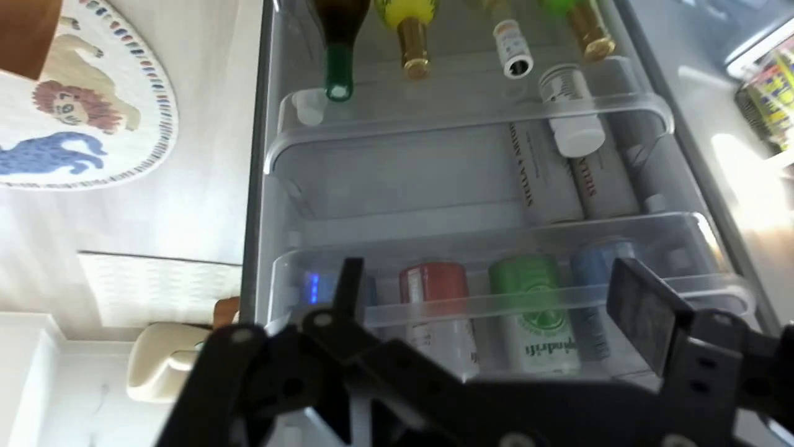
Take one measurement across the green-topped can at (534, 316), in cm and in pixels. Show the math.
Real size ≈ 5.9 cm
Opposite edges: (501, 325), (566, 309)
Size in pixels = √((566 − 501)² + (325 − 309)²) = 67 px
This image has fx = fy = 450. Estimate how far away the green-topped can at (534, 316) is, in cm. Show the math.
Depth = focal length × real size ÷ size in pixels = 450 × 5.9 ÷ 67 = 39.6 cm
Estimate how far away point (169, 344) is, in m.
4.547
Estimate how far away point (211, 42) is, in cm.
155.5
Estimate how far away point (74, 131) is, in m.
1.922
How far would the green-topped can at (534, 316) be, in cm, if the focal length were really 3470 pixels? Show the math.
Depth = focal length × real size ÷ size in pixels = 3470 × 5.9 ÷ 67 = 305.6 cm
